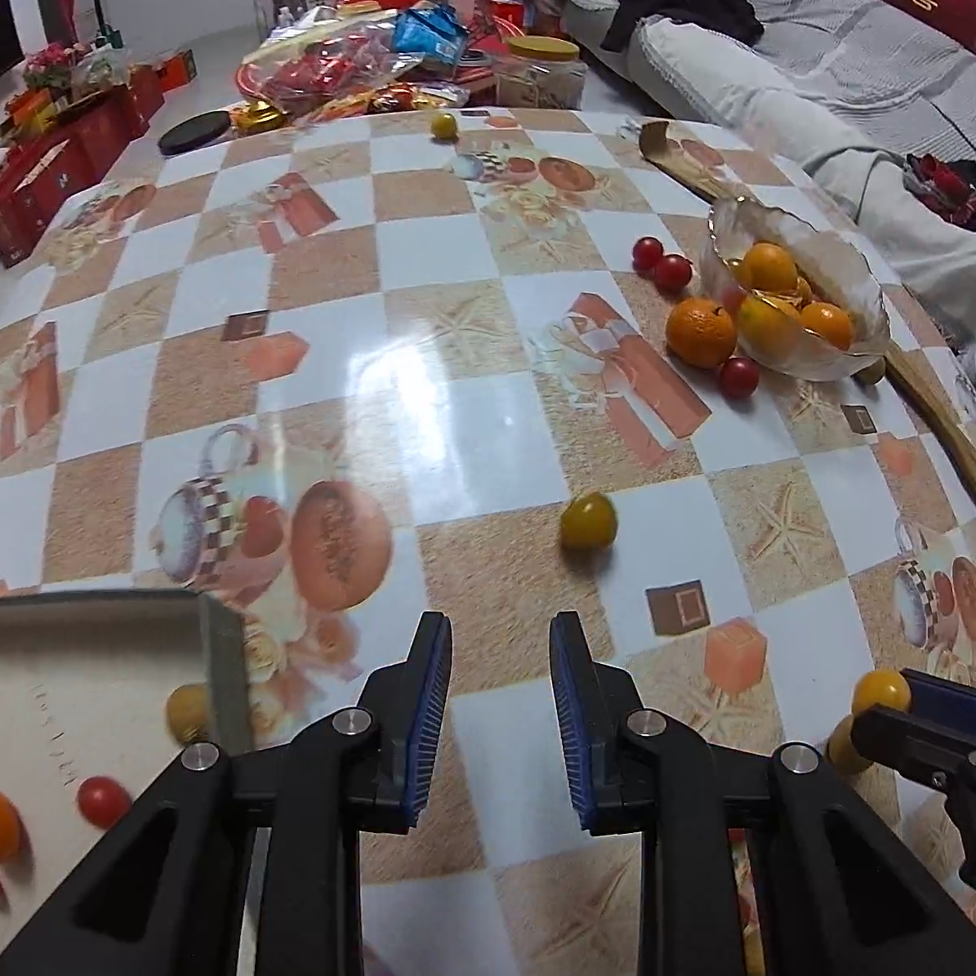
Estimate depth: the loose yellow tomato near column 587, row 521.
The loose yellow tomato near column 587, row 521 sits about 17.9 centimeters away.
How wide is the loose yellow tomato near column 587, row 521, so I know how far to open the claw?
About 2.1 centimeters.
